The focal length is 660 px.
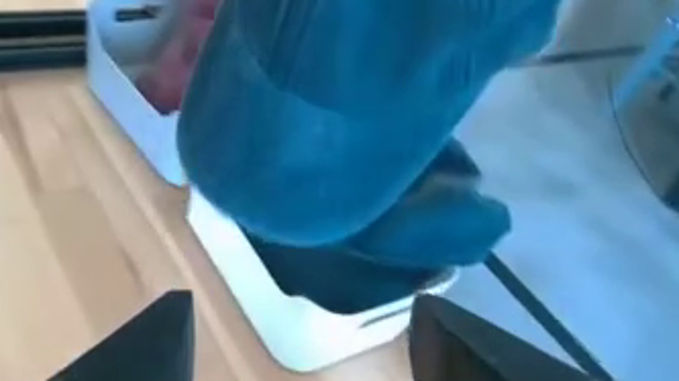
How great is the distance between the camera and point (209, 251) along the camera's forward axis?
1.712 feet

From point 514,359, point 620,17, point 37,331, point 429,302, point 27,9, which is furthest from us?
point 620,17

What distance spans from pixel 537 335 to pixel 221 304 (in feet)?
5.121

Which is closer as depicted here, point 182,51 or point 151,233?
point 151,233

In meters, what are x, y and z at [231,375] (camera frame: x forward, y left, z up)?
(0.451, 0.075, -0.129)

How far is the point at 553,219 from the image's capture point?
234.5 cm

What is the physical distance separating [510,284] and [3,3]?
5.441 ft

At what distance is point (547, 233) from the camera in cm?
227.1

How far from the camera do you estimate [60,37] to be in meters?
0.639

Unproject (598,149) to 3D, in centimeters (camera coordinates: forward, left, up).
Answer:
(281.8, -101.1, 15.7)

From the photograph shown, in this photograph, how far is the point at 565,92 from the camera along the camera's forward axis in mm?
3099

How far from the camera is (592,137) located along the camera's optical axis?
2872mm

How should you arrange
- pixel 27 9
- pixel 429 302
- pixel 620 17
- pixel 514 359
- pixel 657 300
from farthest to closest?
pixel 620 17
pixel 657 300
pixel 27 9
pixel 429 302
pixel 514 359

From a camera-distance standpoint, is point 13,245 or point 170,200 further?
point 170,200

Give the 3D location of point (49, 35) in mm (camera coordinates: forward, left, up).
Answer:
(633, 286, 154)

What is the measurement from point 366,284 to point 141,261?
17.1 cm

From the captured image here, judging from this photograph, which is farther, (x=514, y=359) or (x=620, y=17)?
(x=620, y=17)

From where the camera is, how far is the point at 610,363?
1918mm

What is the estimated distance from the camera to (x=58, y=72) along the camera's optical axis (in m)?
0.621

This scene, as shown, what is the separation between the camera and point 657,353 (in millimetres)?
2033

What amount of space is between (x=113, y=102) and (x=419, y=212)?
1.023 feet

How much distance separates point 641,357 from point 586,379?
212.5 centimetres

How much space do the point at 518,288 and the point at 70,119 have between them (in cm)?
166.0
